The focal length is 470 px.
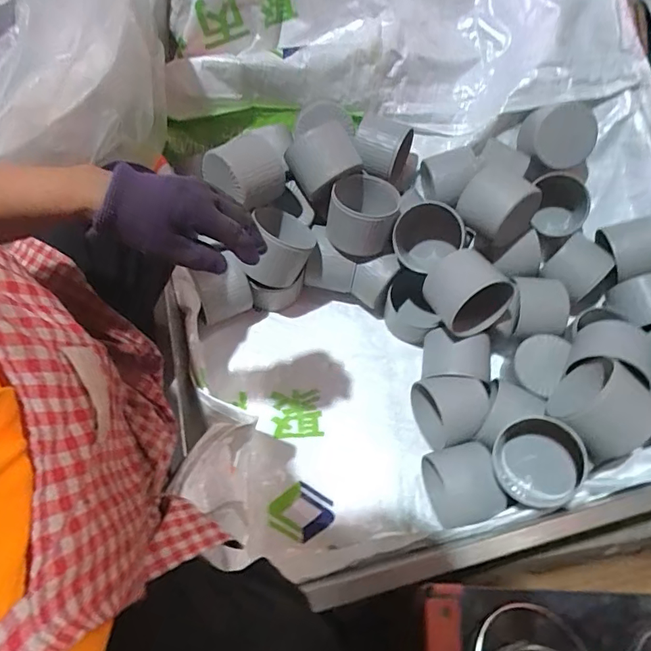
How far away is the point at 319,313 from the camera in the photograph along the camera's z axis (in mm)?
824

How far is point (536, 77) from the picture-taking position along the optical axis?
2.635 feet

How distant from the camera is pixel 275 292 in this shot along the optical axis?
2.537ft

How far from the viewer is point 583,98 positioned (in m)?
0.828

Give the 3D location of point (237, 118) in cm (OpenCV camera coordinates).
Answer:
(-15.8, -37.0, 84.2)

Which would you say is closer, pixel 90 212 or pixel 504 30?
pixel 90 212

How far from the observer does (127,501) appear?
1.058 feet

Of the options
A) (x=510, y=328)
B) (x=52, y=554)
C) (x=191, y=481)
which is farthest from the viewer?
(x=510, y=328)

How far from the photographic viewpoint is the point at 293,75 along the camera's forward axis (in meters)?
0.785

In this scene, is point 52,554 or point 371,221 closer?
point 52,554

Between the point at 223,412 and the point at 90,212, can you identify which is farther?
the point at 223,412

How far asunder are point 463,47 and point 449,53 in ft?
0.101

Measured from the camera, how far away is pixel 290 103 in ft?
2.646

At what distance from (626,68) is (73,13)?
0.902 meters

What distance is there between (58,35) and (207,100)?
240mm

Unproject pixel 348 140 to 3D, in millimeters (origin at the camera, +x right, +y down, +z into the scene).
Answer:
(37, -294, 745)

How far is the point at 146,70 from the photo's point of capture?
628 millimetres

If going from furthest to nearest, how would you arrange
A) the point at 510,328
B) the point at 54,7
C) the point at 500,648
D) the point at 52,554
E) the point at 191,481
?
the point at 510,328 → the point at 54,7 → the point at 191,481 → the point at 500,648 → the point at 52,554

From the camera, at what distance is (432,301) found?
71.8 cm

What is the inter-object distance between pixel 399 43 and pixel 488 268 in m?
0.454

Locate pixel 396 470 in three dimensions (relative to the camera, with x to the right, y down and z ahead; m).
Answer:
(0.108, 0.221, 0.711)

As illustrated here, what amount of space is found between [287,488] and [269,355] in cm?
21.7

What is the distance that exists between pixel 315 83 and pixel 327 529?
713 mm
